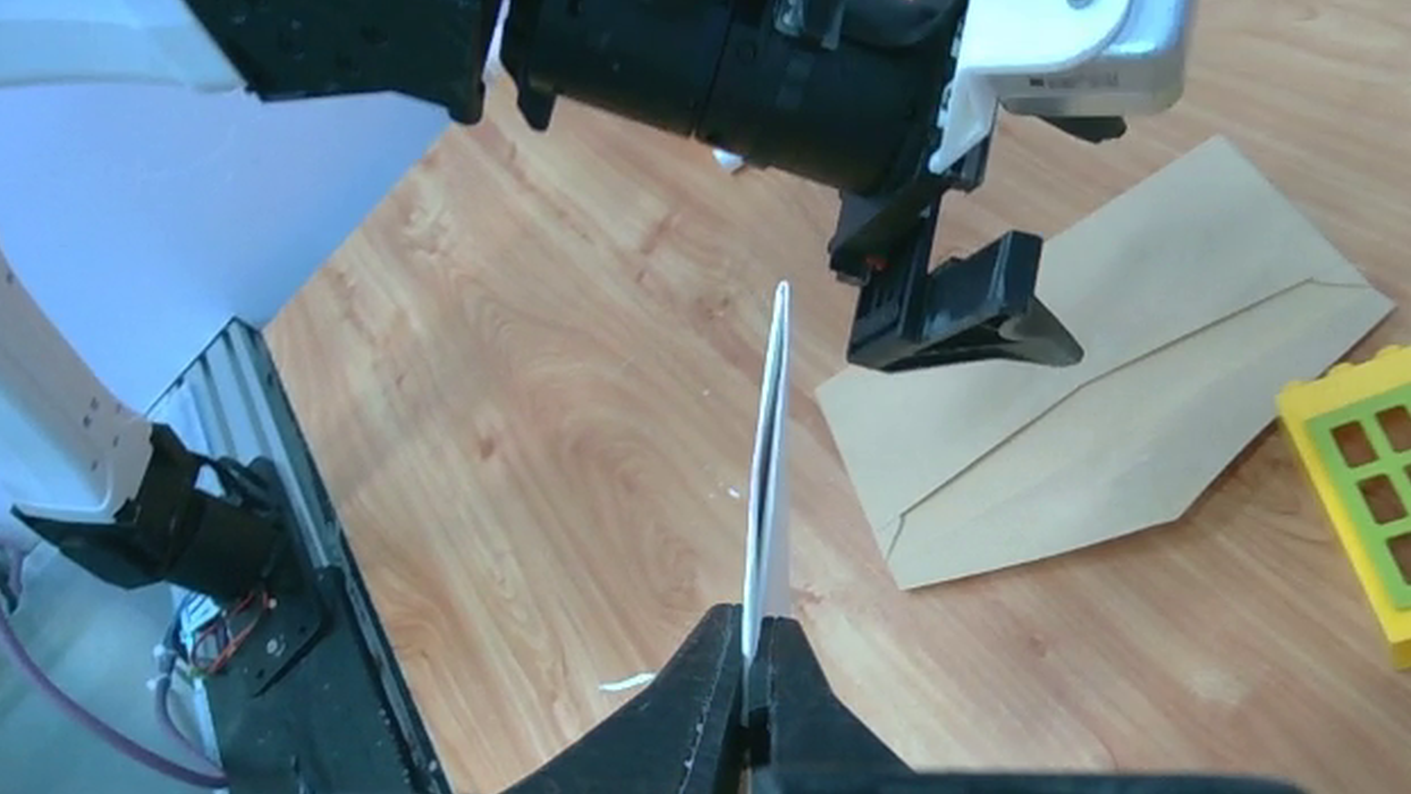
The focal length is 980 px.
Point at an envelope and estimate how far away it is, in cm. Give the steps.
Pixel: (1012, 463)
Edge pixels: (874, 530), (1328, 242)
Apparent span = sqrt((1328 - 874)**2 + (530 - 242)**2) = 538 px
Real span ~ 22.0 cm
Depth = focal length * real span / apparent span = 980 * 22.0 / 538 = 40.1 cm
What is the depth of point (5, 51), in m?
0.267
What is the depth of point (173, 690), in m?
0.654
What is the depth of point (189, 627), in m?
0.673
